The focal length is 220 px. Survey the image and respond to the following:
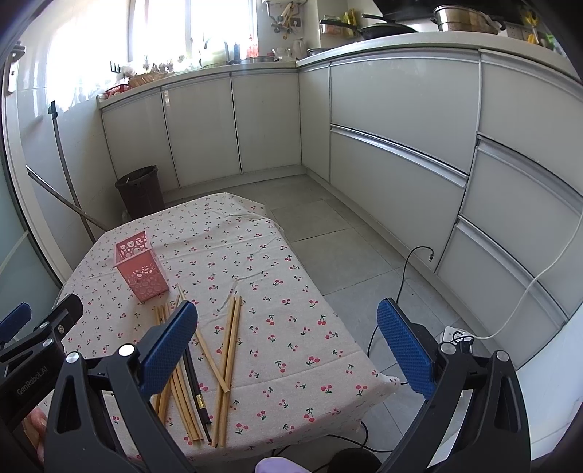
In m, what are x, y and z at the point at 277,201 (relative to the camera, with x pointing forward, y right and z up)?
(1.219, -0.056, 0.217)

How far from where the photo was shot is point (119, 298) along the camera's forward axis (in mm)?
355

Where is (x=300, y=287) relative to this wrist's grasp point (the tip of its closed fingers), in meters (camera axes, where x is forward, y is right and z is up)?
(0.244, 0.021, -0.044)

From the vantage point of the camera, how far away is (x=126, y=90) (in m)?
0.861

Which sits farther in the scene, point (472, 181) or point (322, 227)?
point (322, 227)

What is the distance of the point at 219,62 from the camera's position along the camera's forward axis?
1196 mm

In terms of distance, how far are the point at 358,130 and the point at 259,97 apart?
0.683 metres

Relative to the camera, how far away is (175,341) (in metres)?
0.082

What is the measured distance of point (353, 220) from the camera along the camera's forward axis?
1.026 m

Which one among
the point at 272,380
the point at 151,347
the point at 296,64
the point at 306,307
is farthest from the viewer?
the point at 296,64

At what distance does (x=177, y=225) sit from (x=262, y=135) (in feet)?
3.101

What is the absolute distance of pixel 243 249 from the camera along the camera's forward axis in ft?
1.533

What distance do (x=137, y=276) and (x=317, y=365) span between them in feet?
1.063

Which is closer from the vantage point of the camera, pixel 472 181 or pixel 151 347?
pixel 151 347

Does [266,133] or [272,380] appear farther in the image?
[266,133]

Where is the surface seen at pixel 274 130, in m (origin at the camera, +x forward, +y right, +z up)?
(1.264, -0.083, 0.678)

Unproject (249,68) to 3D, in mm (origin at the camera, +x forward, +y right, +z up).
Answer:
(989, -218, 983)

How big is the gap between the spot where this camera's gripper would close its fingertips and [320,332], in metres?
0.203

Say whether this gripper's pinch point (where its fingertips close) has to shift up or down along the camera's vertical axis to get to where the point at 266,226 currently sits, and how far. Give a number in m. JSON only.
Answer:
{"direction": "up", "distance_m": 0.069}

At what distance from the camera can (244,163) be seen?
52.41 inches

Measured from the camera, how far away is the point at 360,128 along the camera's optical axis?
2.522 feet

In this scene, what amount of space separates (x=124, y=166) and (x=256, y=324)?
1.316 meters

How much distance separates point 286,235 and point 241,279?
573mm

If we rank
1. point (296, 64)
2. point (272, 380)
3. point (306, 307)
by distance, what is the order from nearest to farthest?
point (272, 380), point (306, 307), point (296, 64)

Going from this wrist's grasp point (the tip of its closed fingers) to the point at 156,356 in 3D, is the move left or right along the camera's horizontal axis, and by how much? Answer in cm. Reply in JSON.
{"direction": "left", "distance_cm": 5.1}

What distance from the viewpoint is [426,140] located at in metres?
0.499

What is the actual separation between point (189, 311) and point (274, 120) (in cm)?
136.4
